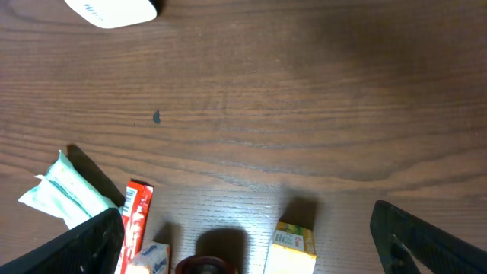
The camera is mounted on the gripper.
If the image were rotated 180 degrees, which side of the package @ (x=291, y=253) would the red snack packet @ (x=138, y=196) be on, left or right?
=> right
If y counts upward from the bottom of the image, does max(y of the package, y of the red snack packet @ (x=138, y=196)) equal the y of the package?
=> no
To drag a cursor across this photo from the red snack packet @ (x=138, y=196) to the package, which way would you move the mouse, right or left?
=> right
